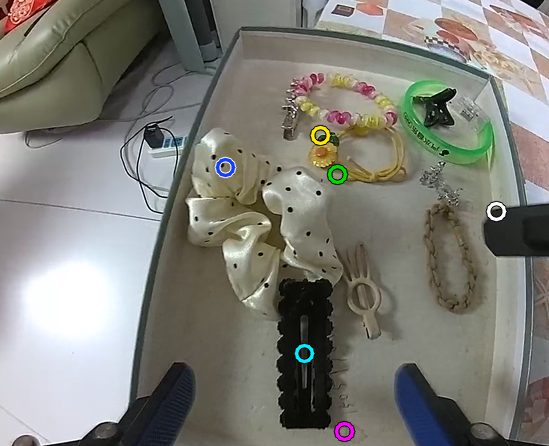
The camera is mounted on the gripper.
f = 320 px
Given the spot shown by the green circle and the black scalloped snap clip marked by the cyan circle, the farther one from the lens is the spot shown by the green circle.
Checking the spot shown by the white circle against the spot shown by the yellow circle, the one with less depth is the spot shown by the white circle.
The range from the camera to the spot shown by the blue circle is 6 in.
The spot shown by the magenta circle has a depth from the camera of 6 in.
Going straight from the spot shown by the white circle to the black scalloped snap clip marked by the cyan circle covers 5 in.
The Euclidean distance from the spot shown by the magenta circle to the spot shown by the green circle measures 6 in.
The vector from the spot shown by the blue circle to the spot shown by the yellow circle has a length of 3 in.
